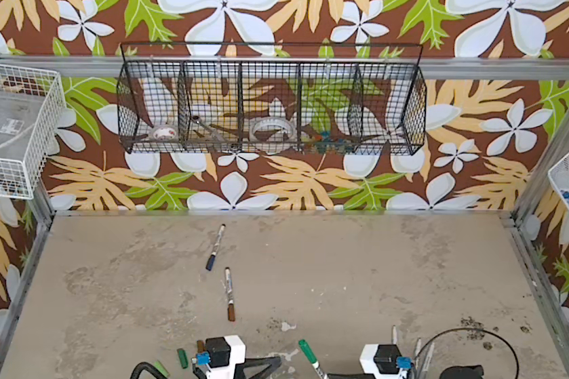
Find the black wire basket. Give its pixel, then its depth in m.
(184, 97), 0.976 m
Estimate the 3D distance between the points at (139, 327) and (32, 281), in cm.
29.4
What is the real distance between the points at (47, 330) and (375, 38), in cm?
86.2
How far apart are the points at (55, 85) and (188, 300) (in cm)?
49.1
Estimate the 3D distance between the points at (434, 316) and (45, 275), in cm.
86.1
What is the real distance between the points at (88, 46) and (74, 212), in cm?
45.6
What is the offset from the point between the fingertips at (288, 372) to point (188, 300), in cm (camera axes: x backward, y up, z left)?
-34.7, 8.1, 19.6
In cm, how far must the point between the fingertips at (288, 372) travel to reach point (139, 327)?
42.0
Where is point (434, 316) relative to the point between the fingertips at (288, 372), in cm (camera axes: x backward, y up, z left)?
-32.3, 4.7, -32.7
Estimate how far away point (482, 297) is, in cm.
107.6
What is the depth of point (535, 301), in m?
1.08
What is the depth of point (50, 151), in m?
1.13
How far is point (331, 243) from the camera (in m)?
1.18
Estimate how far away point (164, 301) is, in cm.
106.6
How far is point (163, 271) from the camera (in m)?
1.12
